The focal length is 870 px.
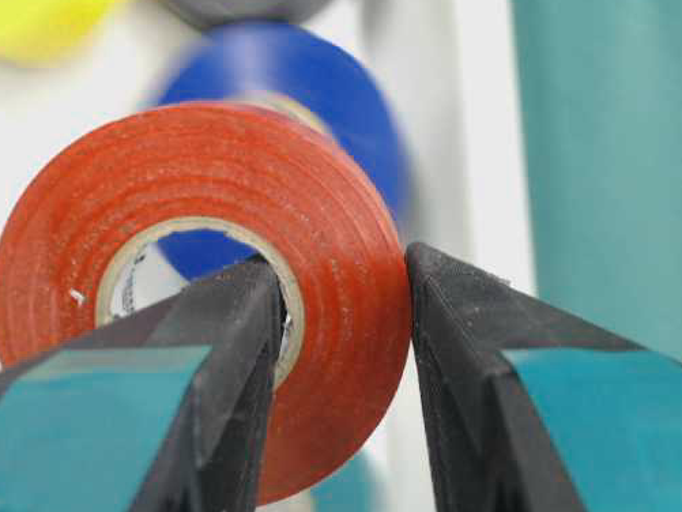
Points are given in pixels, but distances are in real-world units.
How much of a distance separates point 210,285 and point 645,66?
0.165m

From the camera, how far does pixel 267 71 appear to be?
233mm

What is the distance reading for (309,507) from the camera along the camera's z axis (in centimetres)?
22.6

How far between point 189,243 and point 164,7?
0.080 m

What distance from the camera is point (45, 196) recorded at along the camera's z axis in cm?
13.0

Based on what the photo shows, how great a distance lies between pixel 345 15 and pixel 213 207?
140 millimetres

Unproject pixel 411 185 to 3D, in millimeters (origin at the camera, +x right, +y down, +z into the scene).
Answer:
(20, -20, 244)

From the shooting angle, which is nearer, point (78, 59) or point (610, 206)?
point (610, 206)

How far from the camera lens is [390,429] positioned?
24.2cm

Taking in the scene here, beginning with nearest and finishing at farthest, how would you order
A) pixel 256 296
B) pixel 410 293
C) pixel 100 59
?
1. pixel 256 296
2. pixel 410 293
3. pixel 100 59

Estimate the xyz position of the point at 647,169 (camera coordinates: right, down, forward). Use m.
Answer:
(0.083, -0.024, 0.240)

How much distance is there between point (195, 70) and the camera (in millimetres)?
236

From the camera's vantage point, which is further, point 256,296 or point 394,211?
point 394,211

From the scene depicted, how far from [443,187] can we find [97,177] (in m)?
0.131

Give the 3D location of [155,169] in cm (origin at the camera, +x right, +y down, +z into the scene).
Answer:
(-2.7, -1.3, 12.9)

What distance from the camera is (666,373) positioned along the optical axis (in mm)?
80

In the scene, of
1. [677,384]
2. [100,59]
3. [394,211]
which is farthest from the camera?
[100,59]

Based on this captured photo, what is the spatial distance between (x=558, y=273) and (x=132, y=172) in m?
0.144

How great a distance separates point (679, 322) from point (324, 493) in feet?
0.340

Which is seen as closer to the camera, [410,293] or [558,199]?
[410,293]

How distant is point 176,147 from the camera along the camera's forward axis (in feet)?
0.420

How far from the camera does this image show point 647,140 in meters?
0.241

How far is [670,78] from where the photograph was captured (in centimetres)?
24.1
